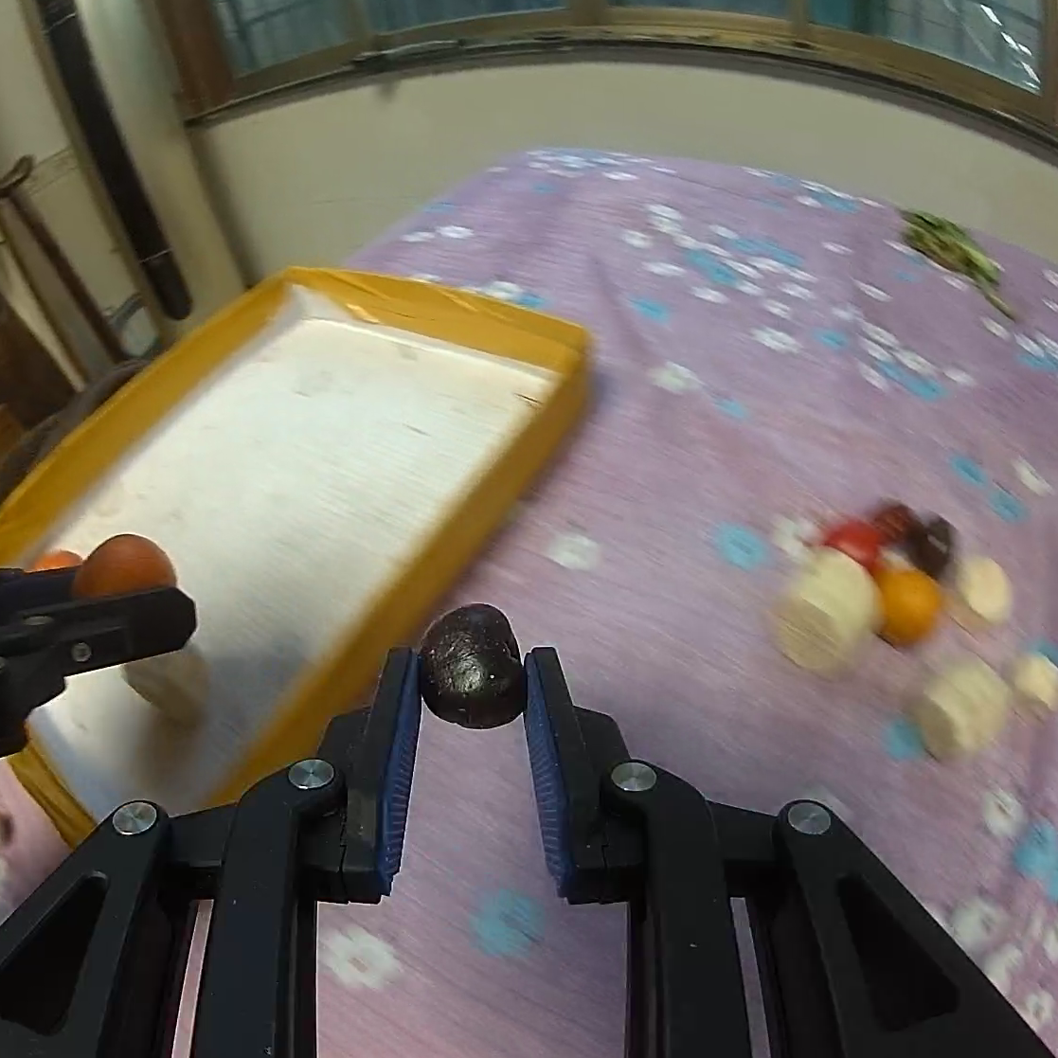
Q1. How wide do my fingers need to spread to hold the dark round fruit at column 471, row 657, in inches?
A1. Approximately 0.8 in.

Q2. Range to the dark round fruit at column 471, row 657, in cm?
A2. Depth: 11.1 cm.

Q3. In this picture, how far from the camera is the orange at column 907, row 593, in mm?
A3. 163 mm or so.

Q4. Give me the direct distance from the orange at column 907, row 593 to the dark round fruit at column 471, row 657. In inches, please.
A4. Straight line: 6.5 in.

